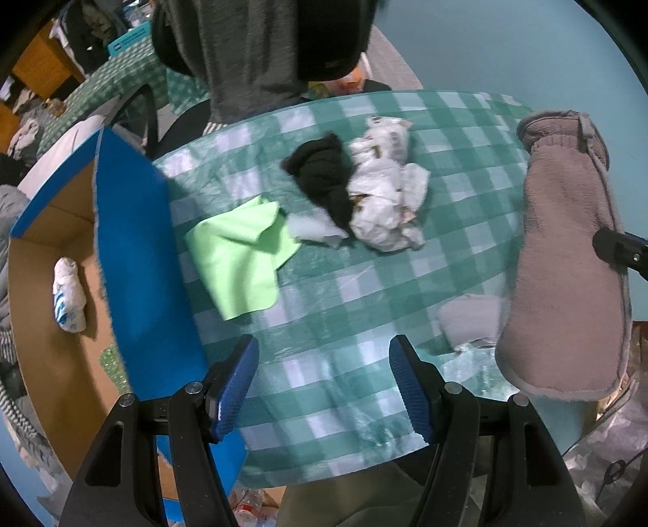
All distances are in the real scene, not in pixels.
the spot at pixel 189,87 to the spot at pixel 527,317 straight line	1.550 meters.
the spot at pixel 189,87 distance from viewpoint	0.914 meters.
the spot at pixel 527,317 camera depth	0.116 meters.
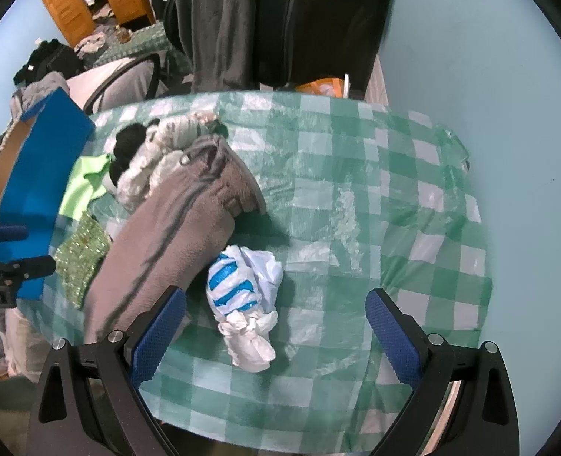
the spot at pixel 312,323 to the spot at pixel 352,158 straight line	0.163 meters.
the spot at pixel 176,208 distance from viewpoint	0.145 meters.
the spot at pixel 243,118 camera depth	0.243 meters.
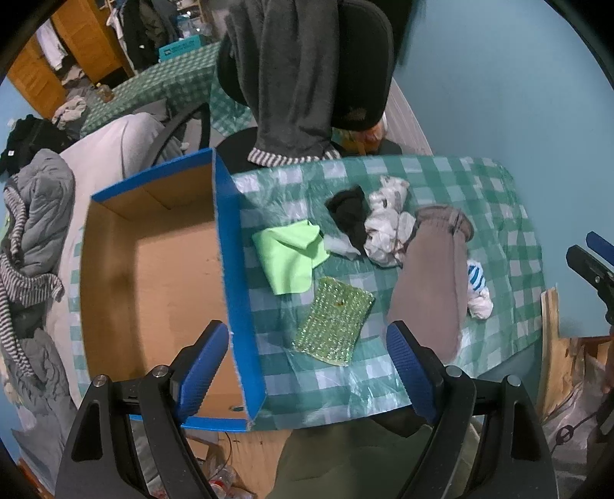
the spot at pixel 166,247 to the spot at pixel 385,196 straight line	0.339 meters.
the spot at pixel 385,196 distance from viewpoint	0.301 meters.
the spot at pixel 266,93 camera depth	0.503 meters.
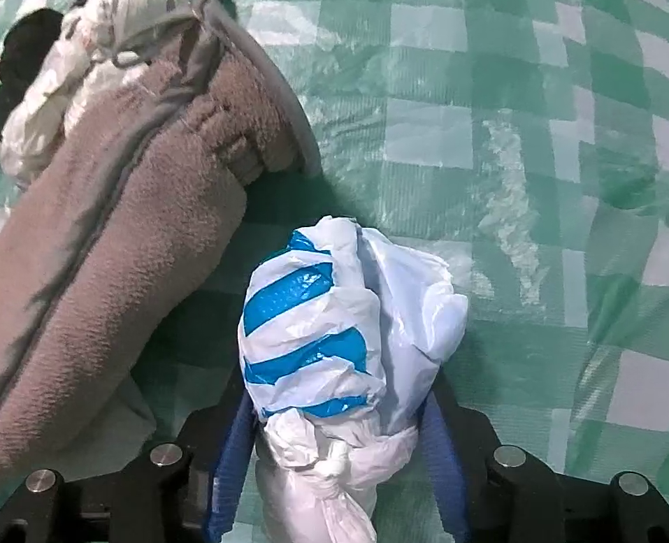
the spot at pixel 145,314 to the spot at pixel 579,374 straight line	0.146 meters.
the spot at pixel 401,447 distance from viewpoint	0.101 meters.
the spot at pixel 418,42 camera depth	0.175 meters.
